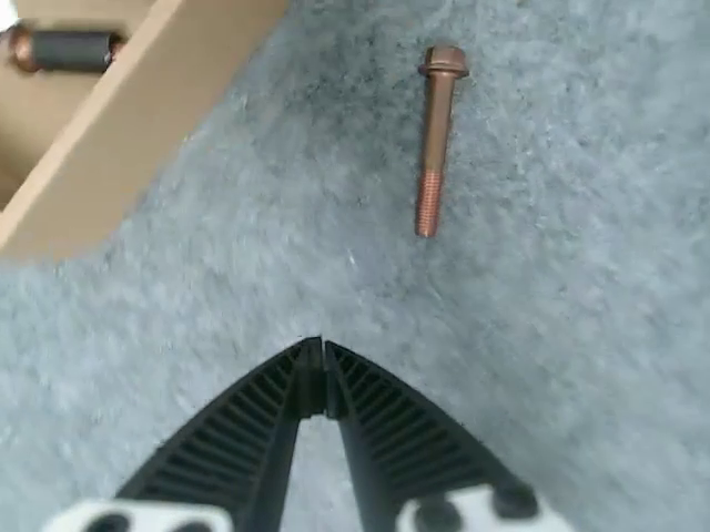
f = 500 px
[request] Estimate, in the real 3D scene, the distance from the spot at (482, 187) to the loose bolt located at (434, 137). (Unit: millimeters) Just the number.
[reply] 31
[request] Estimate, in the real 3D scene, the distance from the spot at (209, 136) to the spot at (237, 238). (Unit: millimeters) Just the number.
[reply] 47
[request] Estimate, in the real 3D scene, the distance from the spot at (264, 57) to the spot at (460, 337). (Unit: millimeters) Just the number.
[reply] 149
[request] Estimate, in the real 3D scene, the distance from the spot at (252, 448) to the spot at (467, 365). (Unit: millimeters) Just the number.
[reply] 152
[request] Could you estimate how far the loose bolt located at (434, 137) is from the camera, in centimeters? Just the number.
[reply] 20.3
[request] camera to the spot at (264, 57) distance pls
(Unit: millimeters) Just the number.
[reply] 216
